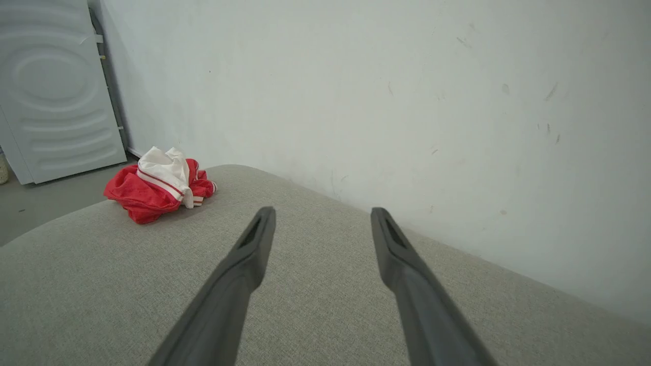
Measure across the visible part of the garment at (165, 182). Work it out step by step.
True size: about 13.9 cm
Edges: (128, 213), (194, 160)
Size in pixels = sqrt((194 - 128)^2 + (213 - 160)^2) = 85 px
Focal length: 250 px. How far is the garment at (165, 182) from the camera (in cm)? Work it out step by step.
Distance from the camera = focal length * true size / size in pixels = 250 * 13.9 / 85 = 40.9 cm
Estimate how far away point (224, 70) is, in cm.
80.5
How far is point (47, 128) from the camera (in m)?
1.168
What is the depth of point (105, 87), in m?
1.305
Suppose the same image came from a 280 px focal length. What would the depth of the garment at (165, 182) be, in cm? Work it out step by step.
Distance from the camera = focal length * true size / size in pixels = 280 * 13.9 / 85 = 45.8 cm
